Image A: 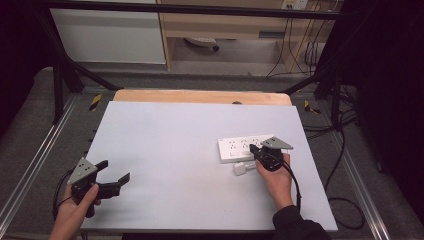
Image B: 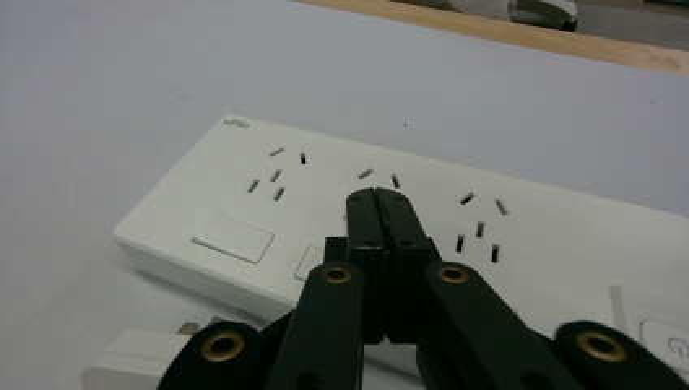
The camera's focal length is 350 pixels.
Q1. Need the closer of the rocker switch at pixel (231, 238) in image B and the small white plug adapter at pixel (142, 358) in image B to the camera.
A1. The small white plug adapter.

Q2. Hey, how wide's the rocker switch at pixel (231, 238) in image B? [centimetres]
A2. 1.4 cm.

